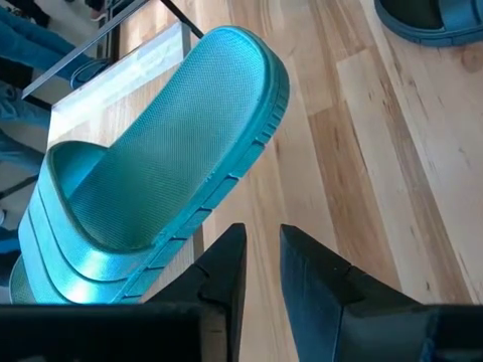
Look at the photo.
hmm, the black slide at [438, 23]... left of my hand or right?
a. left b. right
b
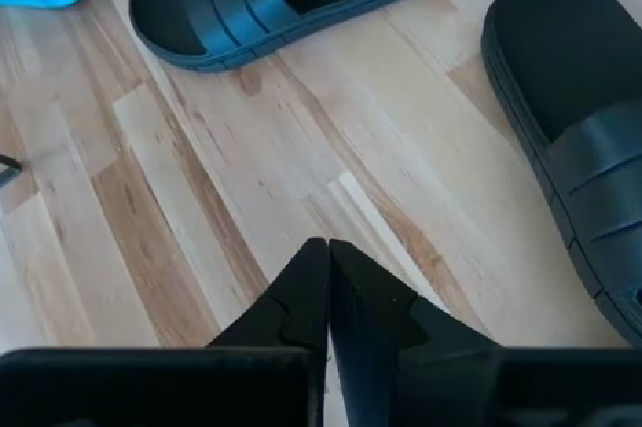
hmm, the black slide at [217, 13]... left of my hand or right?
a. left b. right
a
